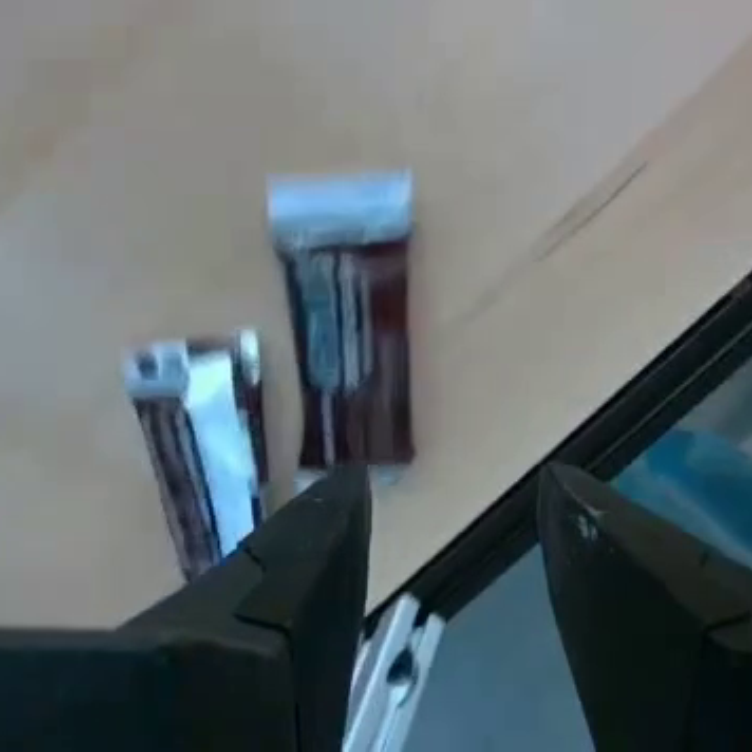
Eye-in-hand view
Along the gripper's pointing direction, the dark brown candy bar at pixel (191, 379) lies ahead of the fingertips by 5.4 cm.
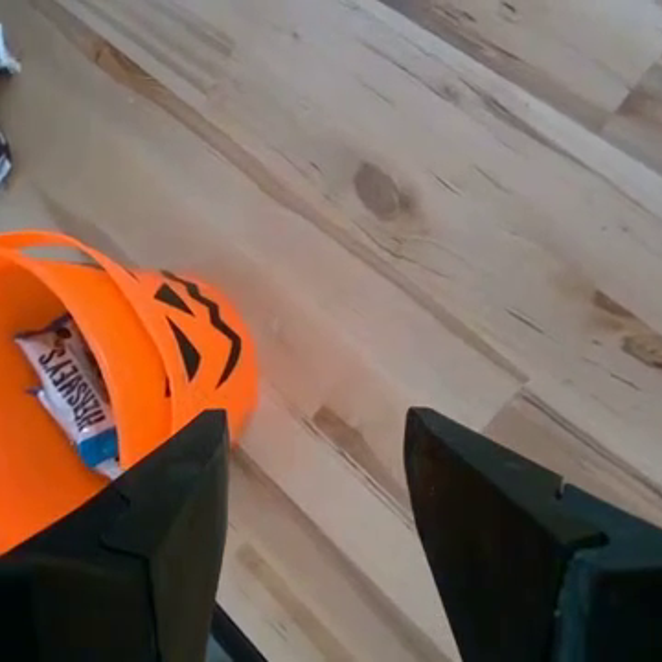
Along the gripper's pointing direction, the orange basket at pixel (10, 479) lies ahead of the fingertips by 16.2 cm.
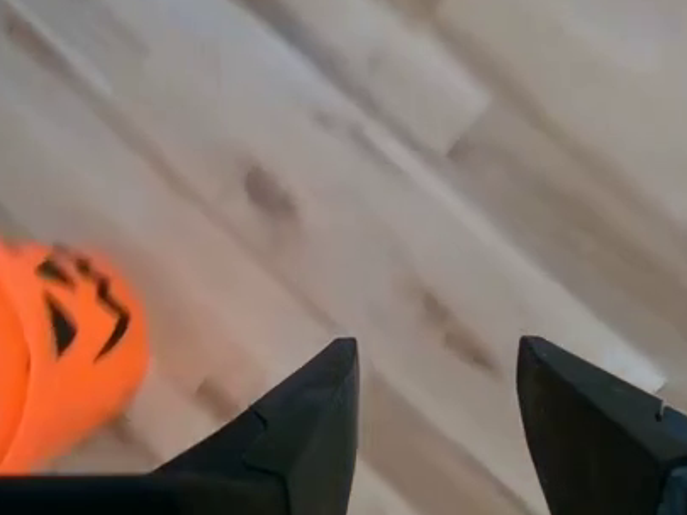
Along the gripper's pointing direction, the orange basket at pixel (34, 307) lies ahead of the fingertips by 11.4 cm.
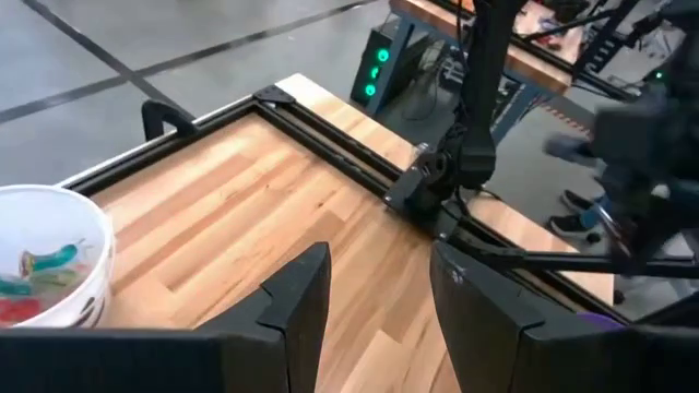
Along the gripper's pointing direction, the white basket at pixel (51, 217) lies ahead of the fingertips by 21.7 cm.
